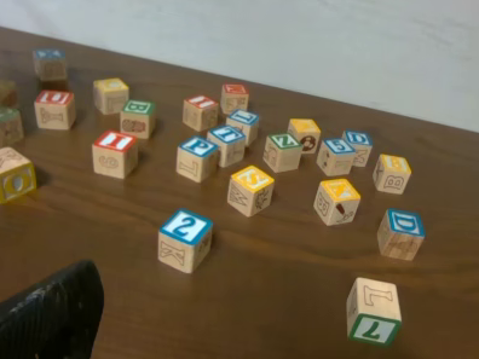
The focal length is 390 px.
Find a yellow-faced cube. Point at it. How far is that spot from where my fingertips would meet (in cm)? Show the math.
Where the fingertips would meet: at (292, 294), depth ~ 9.5 cm
Yellow-faced cube: at (250, 189), depth ~ 34.3 cm
Forward = object depth - fingertip depth = 34.3 - 9.5 = 24.8 cm
Right of the fingertips ~ -3.7 cm
Down from the fingertips ~ -0.1 cm
Straight-line distance = sqrt(forward**2 + right**2 + down**2) = sqrt(24.8**2 + (-3.7)**2 + (-0.1)**2) = 25.1 cm
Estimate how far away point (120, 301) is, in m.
0.263
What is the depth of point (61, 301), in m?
0.077
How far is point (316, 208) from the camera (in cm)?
38.5
